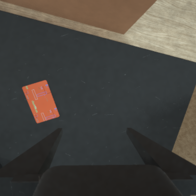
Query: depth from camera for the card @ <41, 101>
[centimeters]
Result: about 24.5 centimeters
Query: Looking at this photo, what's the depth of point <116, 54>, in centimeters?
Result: about 25.2 centimeters
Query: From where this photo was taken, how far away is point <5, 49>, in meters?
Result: about 0.218 meters
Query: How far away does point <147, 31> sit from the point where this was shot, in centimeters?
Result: about 104.2 centimeters
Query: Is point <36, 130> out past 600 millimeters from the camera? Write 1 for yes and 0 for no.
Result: 0
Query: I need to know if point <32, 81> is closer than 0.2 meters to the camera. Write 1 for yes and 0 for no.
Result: 0
